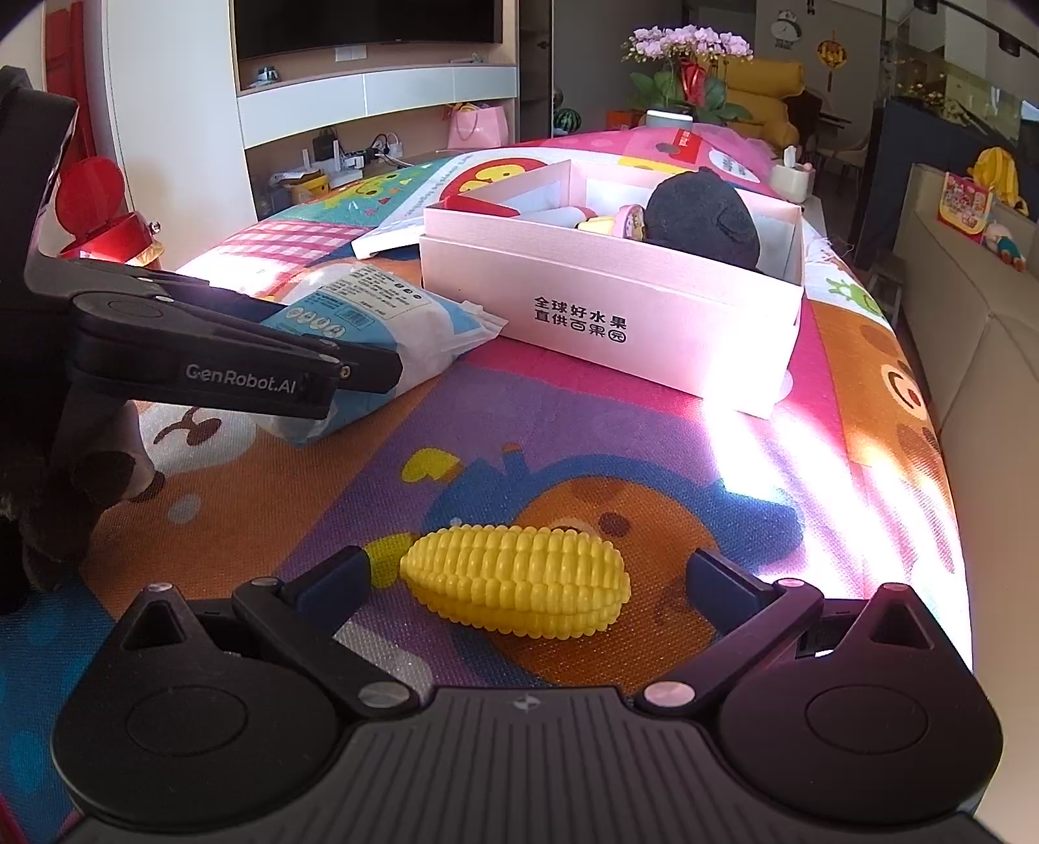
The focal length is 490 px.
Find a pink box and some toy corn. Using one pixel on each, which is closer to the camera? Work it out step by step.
Pink box: at (650, 324), depth ≈ 21.1 cm
Toy corn: at (519, 579), depth ≈ 12.1 cm
Compare the depths: 12.1 < 21.1
Closer: toy corn
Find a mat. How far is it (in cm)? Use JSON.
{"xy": [844, 520], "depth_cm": 16.5}
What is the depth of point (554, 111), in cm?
262.4
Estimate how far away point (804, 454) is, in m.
0.194
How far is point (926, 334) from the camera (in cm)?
112.1
